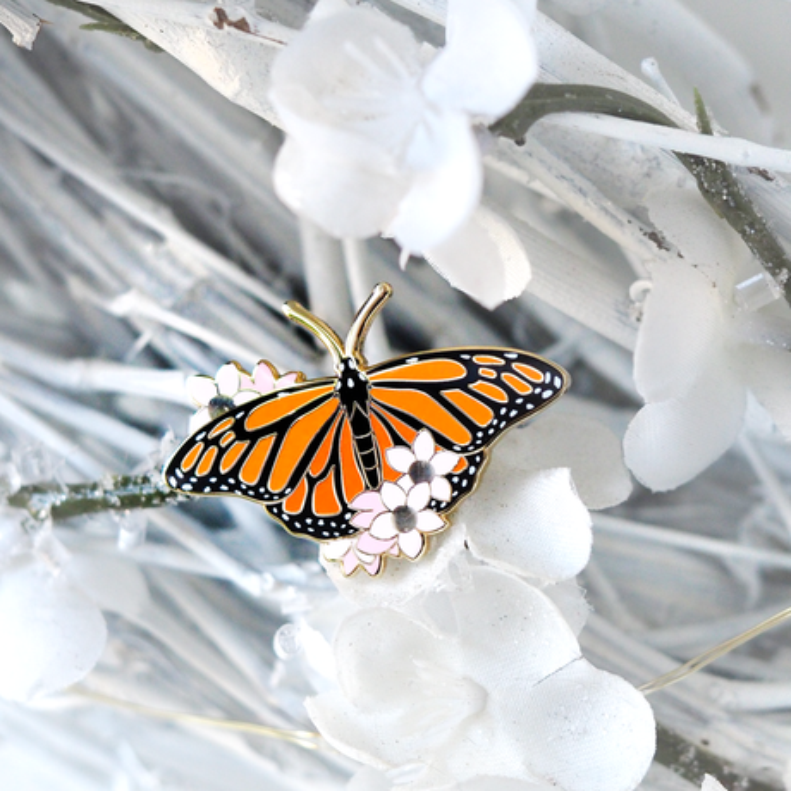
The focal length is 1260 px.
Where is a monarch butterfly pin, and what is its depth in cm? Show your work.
Position in the image: (363, 439)
Edge pixels: (171, 487), (563, 391)
Span in pixels = sqrt((563 - 171)**2 + (487 - 391)**2) = 404 px
True span ~ 4.1 cm
Depth = focal length * true span / span in pixels = 1260 * 4.1 / 404 = 12.8 cm
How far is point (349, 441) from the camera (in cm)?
12.8
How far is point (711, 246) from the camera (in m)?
0.12
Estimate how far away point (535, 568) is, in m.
0.13
